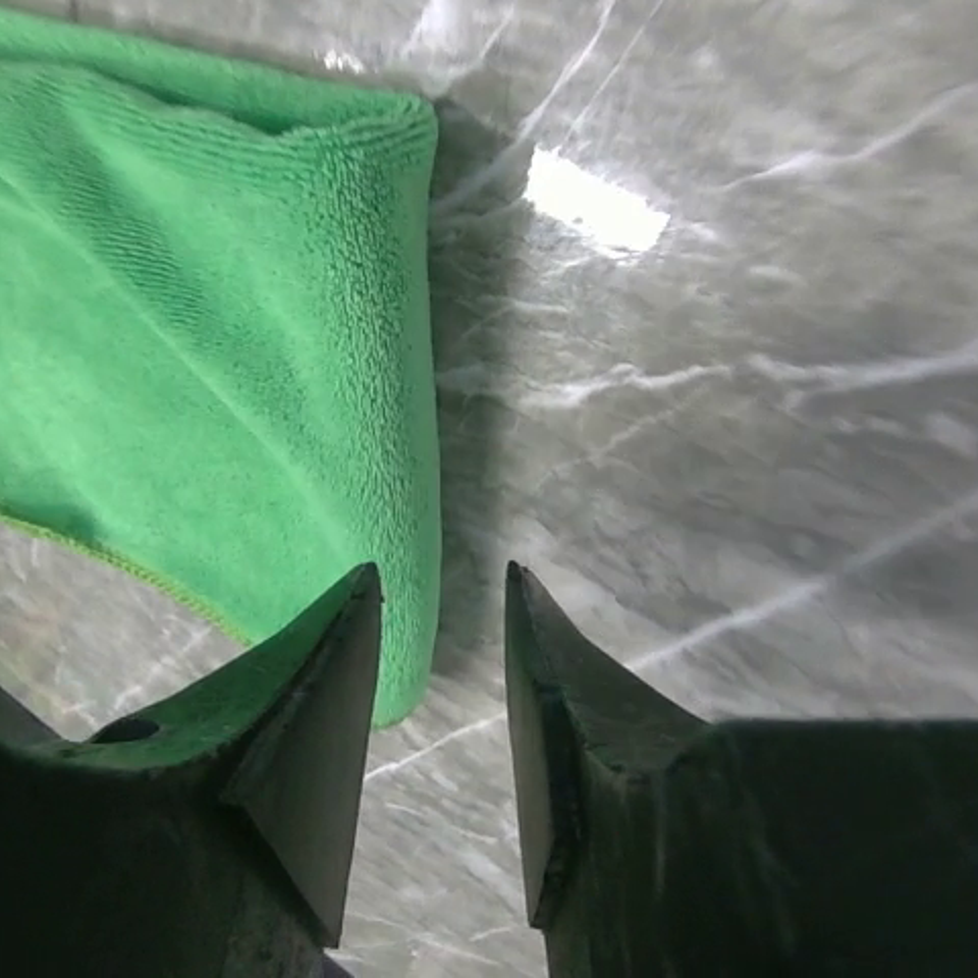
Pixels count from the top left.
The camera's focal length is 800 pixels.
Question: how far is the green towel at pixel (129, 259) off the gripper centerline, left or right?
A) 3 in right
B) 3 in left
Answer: B

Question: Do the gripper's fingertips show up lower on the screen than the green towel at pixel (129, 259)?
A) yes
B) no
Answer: A

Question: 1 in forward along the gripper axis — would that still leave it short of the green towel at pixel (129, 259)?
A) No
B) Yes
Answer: B

